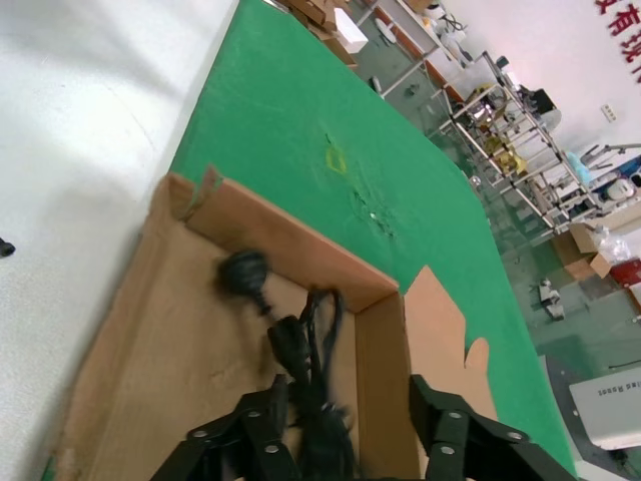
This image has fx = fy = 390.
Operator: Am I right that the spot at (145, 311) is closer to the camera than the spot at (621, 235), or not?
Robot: yes
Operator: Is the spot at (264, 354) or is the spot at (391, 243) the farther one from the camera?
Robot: spot at (391, 243)
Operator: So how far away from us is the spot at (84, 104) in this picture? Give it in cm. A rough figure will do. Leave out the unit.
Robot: 28
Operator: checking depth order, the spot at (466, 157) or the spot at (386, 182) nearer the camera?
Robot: spot at (386, 182)
